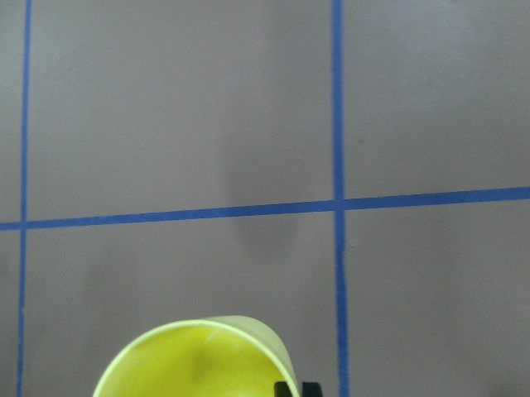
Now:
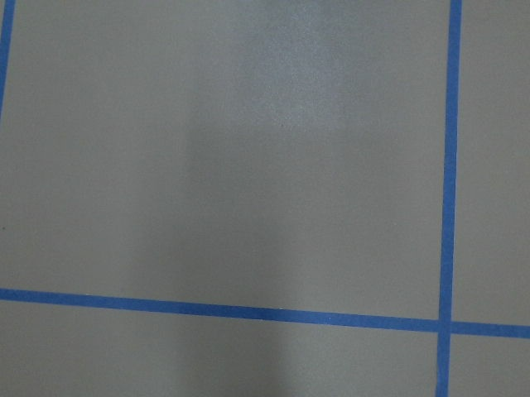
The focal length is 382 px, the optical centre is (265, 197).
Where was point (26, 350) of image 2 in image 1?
[406, 254]
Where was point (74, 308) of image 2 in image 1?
[452, 207]
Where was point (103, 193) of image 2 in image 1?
[464, 88]
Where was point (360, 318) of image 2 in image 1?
out of view
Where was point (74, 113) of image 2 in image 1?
[417, 19]
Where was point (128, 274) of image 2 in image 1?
[509, 164]
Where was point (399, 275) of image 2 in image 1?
out of view
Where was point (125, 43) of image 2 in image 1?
out of view
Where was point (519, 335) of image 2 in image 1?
out of view
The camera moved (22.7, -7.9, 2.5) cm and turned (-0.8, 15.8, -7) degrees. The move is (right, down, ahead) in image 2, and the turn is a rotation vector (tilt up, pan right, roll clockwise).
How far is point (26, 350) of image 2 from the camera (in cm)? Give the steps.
Same point in image 1: (406, 254)
Lens distortion: small
Corrected for the turn = (406, 254) rotated by (0.8, -15.8, 7) degrees = (288, 255)
Parallax in x = 288 - 26 = 262 px
Pixels from centre = 288 - 265 = 23 px
Depth = (focal length * move right - pixels from centre * move ahead) / parallax = (382 * 22.7 - 23 * 2.5) / 262 = (8671.4 - 57.5) / 262 = 8613.9 / 262 = 32.9 cm
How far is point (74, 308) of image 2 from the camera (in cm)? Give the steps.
Same point in image 1: (452, 207)
Lens distortion: small
Corrected for the turn = (452, 207) rotated by (0.8, -15.8, 7) degrees = (332, 216)
Parallax in x = 332 - 74 = 258 px
Pixels from centre = 332 - 265 = 67 px
Depth = (focal length * move right - pixels from centre * move ahead) / parallax = (382 * 22.7 - 67 * 2.5) / 258 = (8671.4 - 167.5) / 258 = 8503.9 / 258 = 33.0 cm
